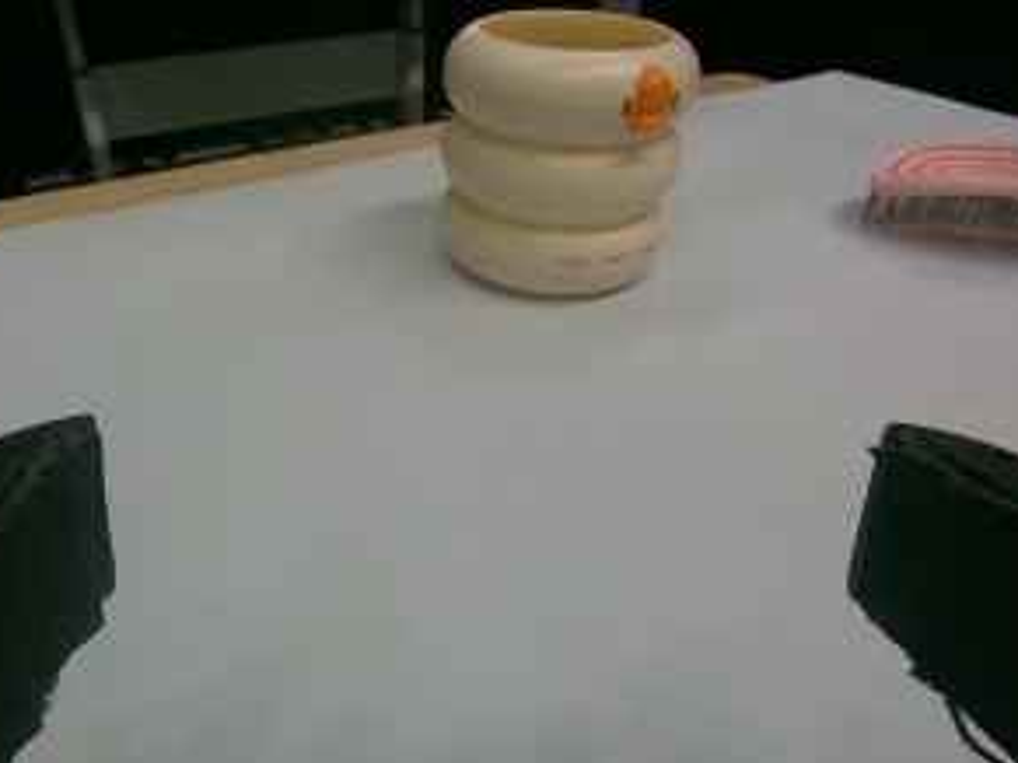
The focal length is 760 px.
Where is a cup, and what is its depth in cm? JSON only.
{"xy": [571, 82], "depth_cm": 27.4}
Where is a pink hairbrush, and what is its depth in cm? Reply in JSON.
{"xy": [988, 190], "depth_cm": 35.5}
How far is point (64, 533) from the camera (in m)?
0.078
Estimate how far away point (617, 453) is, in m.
0.251
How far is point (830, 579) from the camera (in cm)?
20.9
